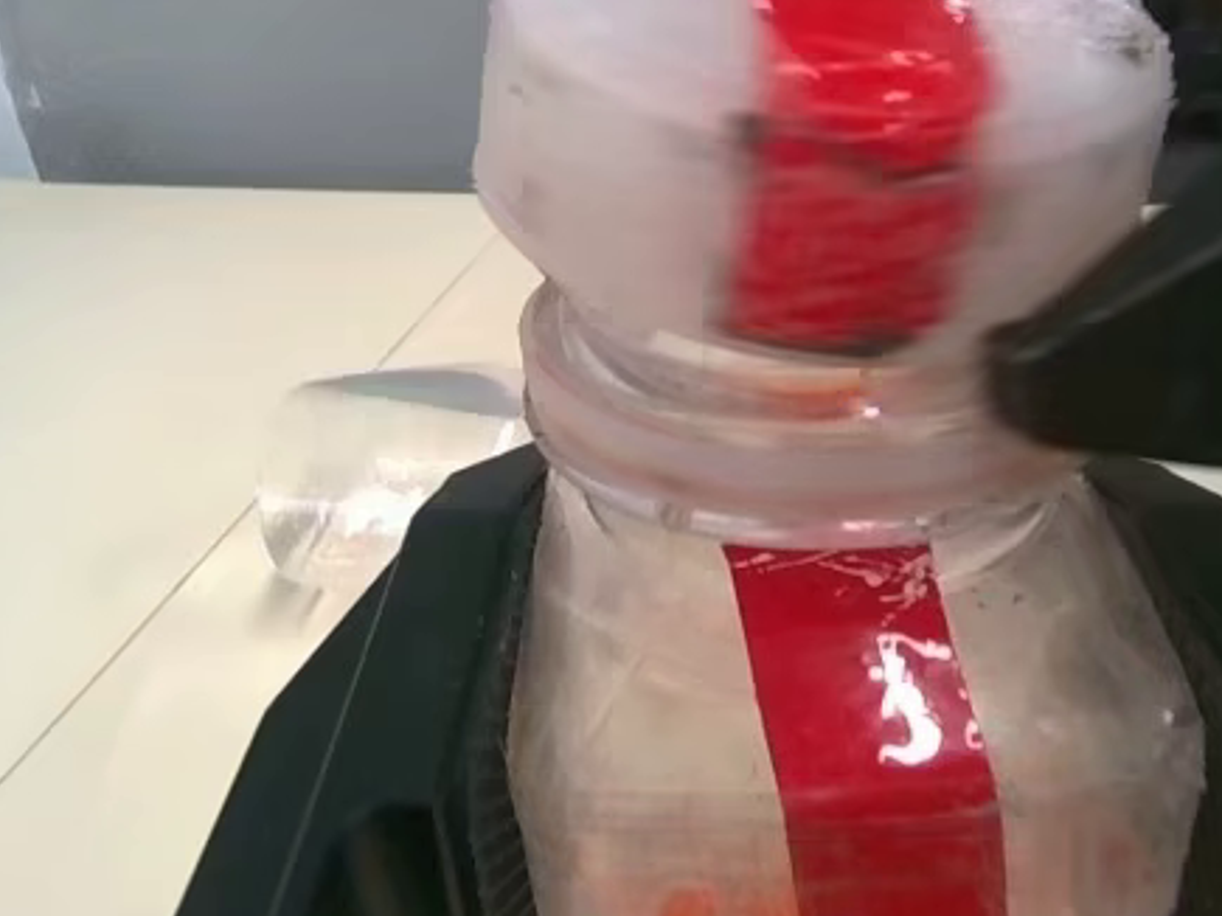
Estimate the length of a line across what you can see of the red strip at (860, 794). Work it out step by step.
Real size ≈ 1.1 cm
Opposite edges: (785, 808), (990, 770)
Size in pixels = √((990 - 785)² + (808 - 770)²) = 208 px
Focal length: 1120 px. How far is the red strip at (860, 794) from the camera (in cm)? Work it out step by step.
Depth = focal length · real size / size in pixels = 1120 · 1.1 / 208 = 5.9 cm
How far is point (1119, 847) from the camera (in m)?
0.06
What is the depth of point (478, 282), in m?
0.53
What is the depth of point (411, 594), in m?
0.07
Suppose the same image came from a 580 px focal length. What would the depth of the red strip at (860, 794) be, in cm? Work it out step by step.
Depth = focal length · real size / size in pixels = 580 · 1.1 / 208 = 3.1 cm
